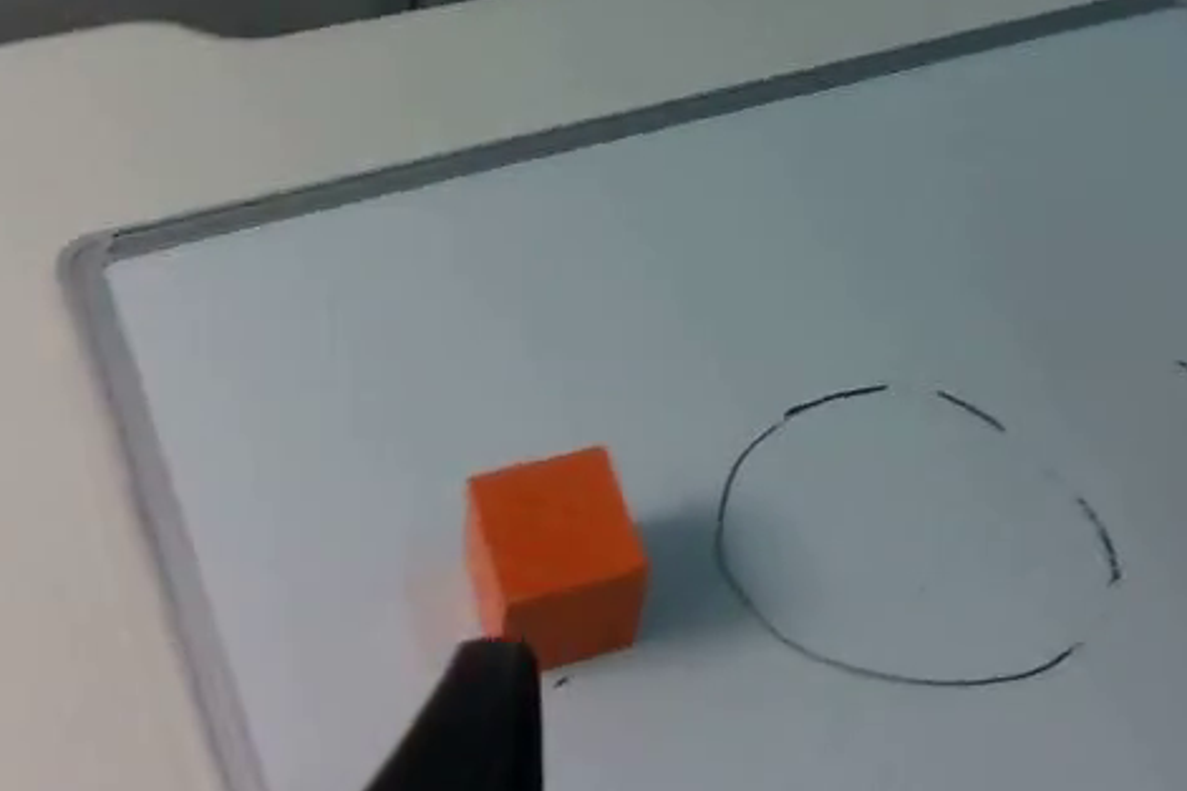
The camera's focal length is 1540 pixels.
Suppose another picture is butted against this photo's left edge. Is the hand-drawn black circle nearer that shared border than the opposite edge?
no

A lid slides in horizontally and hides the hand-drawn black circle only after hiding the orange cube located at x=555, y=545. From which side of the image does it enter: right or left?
left

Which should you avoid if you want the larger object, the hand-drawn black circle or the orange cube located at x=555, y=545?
the orange cube

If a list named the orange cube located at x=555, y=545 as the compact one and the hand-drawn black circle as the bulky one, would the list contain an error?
no

